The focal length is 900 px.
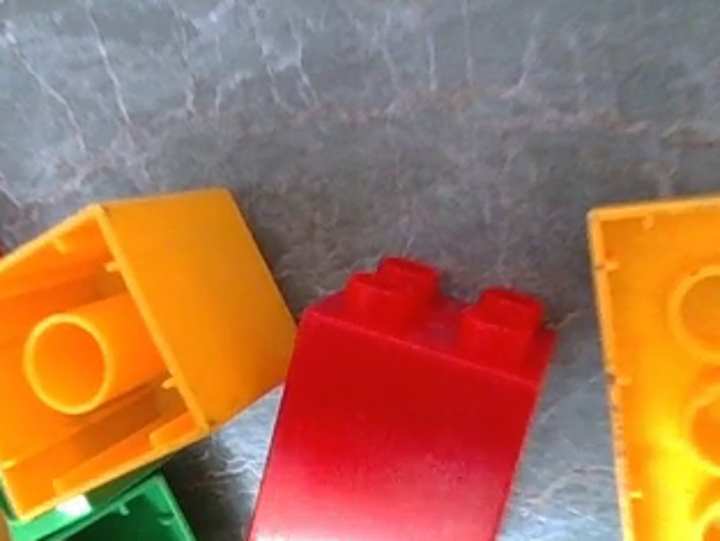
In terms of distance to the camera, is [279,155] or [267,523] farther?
[279,155]

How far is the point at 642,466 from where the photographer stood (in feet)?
0.422

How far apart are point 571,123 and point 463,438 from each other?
0.051 m

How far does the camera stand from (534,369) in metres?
0.115

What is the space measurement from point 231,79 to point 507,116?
0.046 metres

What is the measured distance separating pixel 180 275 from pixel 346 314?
23mm

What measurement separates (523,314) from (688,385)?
0.084 ft

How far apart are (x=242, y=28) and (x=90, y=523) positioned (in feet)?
0.269

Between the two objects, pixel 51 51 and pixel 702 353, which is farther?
pixel 51 51

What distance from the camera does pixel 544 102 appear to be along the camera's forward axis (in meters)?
0.135

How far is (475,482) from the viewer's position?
11.3 cm

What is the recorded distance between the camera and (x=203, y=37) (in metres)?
0.149

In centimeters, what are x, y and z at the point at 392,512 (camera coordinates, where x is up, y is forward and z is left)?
(-3.1, 11.7, -0.4)

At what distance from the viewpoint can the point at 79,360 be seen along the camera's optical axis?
0.122m

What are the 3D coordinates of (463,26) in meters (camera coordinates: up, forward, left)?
(0.038, 0.137, -0.016)

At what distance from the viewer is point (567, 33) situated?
132 millimetres

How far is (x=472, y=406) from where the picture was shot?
0.113 meters

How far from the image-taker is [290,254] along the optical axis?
15.0cm

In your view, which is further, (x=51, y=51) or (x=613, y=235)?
(x=51, y=51)

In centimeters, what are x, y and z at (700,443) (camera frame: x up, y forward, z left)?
(-2.4, 12.5, -4.7)

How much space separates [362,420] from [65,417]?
1.67 inches
